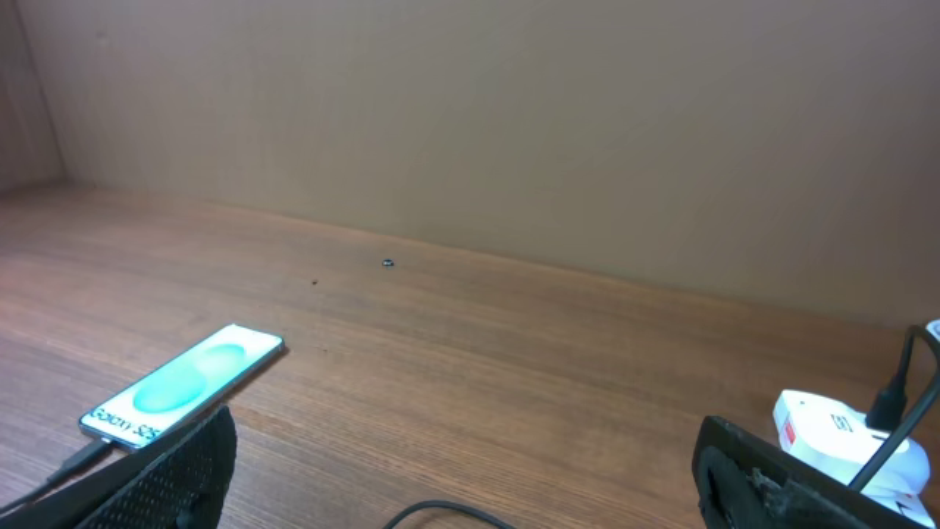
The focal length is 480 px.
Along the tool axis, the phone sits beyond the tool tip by 0.210 meters.
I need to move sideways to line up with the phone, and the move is 0.227 meters to the left.
